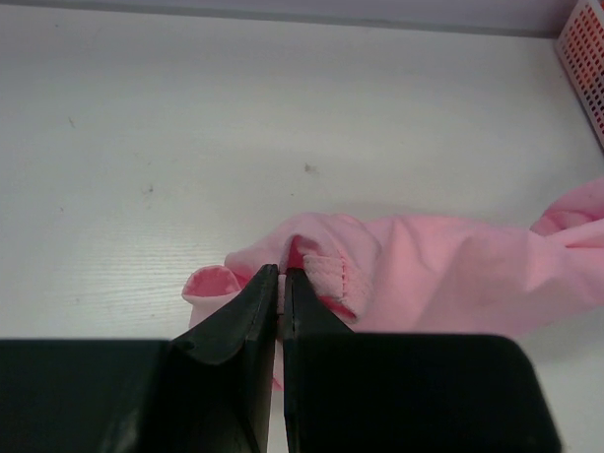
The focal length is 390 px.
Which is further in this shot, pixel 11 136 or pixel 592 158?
pixel 592 158

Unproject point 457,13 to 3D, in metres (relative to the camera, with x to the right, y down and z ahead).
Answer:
(0.257, -0.353, 0.639)

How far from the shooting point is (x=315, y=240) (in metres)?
0.144

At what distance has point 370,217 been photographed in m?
0.474

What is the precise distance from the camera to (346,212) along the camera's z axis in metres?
0.470

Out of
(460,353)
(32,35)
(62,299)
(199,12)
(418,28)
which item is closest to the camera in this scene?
(460,353)

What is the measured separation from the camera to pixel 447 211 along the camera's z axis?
49.5cm

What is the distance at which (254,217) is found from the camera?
0.448m

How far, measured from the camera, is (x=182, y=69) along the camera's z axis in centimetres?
51.3

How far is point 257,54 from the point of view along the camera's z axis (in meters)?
0.545

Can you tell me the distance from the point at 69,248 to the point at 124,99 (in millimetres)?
202

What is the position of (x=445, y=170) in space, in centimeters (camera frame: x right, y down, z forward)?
(19.4, -7.5, 52.1)

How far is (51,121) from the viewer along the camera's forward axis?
45.2 cm

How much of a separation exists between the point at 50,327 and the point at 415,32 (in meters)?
0.644

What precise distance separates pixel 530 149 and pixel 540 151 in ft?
0.051

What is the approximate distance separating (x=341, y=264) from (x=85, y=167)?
0.405 meters

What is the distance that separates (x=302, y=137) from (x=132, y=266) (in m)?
0.259

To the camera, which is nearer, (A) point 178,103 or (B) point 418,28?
(A) point 178,103

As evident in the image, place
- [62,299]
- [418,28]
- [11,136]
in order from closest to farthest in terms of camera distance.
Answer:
[62,299] → [11,136] → [418,28]

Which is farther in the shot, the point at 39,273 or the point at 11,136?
the point at 11,136

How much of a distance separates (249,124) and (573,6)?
1.945ft

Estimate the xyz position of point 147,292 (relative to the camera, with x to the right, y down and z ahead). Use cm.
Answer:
(-16.0, 6.9, 39.4)

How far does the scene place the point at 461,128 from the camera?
556 millimetres
